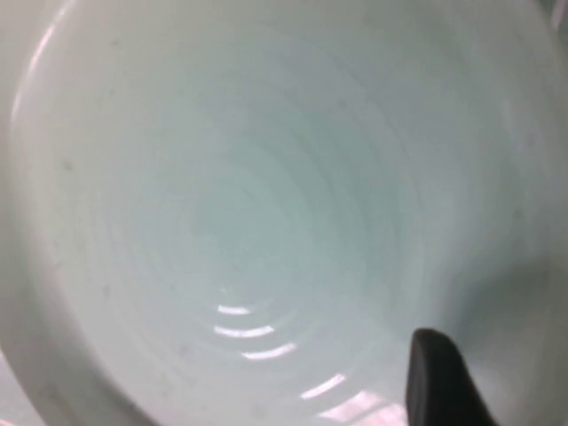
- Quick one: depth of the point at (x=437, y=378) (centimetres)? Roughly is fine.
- Somewhere near 9 cm.
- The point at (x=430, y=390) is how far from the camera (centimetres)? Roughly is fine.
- 9 cm from the camera.
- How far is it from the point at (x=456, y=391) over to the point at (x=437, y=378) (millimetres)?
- I'd say 4 mm.
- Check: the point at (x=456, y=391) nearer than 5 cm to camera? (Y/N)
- N
